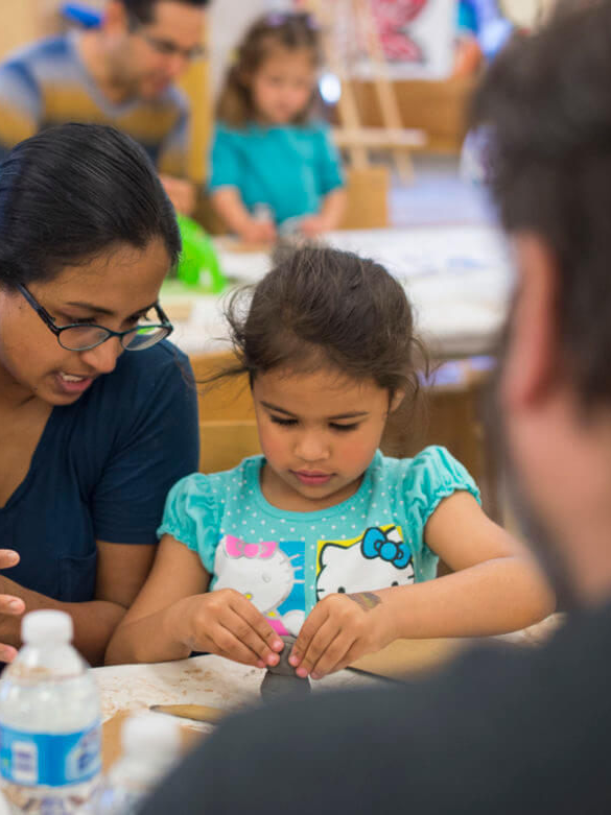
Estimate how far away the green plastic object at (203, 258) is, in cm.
310.4
